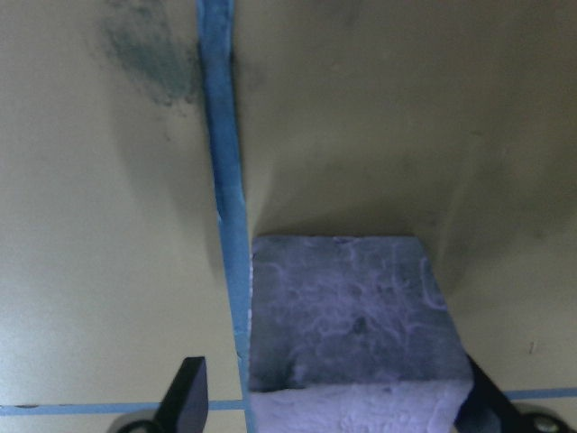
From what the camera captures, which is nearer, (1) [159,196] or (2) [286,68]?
(2) [286,68]

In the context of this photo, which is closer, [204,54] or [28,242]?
[204,54]

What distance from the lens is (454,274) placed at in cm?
16.9

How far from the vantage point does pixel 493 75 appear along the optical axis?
11.9 cm

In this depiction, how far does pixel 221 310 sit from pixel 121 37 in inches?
4.39

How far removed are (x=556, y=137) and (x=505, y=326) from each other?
0.097m

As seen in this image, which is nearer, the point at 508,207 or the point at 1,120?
the point at 1,120

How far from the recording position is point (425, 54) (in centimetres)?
11.5

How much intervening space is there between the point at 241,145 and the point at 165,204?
0.035 metres

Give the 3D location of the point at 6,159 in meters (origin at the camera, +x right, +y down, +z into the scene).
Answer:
(-0.089, -0.017, 0.129)

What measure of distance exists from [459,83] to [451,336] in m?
0.073

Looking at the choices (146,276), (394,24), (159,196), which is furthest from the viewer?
(146,276)

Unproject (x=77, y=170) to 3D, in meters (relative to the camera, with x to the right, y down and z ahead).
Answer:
(-0.069, -0.014, 0.133)

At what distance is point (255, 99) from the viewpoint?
0.121 metres

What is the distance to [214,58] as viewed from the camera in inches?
4.46

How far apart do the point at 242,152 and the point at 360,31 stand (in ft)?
0.161

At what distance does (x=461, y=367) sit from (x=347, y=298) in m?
0.037

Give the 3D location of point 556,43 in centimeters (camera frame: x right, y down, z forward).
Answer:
(7.3, -4.7, 11.4)

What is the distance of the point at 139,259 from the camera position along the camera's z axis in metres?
0.157

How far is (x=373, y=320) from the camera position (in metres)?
0.124

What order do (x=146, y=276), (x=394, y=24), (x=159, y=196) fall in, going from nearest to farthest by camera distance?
(x=394, y=24)
(x=159, y=196)
(x=146, y=276)

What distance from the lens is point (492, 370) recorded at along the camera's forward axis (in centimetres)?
21.3

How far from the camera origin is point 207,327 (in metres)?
0.183
